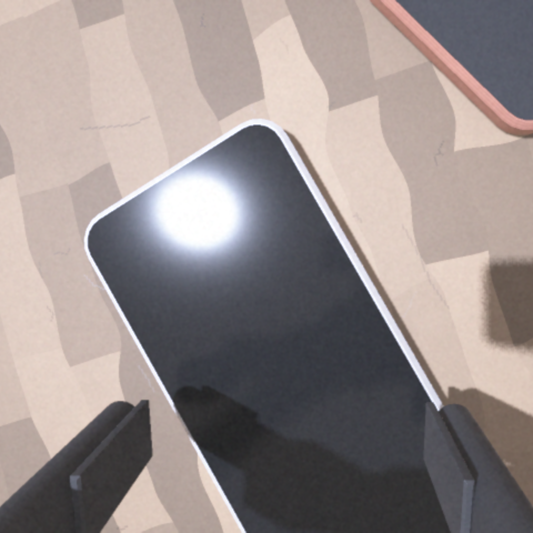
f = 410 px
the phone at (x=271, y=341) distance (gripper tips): 0.025 m
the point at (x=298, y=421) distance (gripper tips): 0.015 m
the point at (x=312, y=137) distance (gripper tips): 0.083 m
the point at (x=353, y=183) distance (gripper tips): 0.071 m
